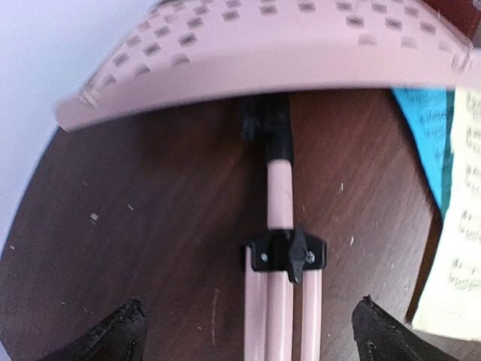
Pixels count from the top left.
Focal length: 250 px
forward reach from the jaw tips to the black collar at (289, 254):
2.0 in
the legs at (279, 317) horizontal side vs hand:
right
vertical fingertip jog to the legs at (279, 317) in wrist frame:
1.7 in down
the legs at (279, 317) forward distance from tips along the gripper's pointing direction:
1.3 in
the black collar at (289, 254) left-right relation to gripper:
right
